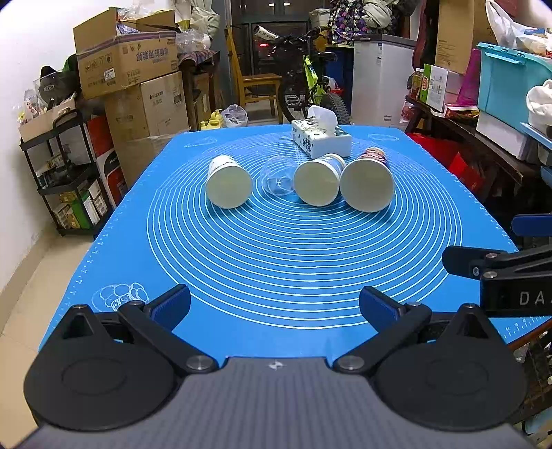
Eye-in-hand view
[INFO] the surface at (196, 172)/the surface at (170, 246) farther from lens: The surface at (196, 172).
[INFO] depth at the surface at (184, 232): 35 cm.
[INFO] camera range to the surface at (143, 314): 8 cm.
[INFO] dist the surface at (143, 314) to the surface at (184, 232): 28 cm.
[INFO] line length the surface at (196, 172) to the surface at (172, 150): 18 cm.
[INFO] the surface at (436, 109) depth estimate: 94 cm.
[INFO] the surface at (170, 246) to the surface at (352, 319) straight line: 24 cm.
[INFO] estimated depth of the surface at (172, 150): 60 cm.
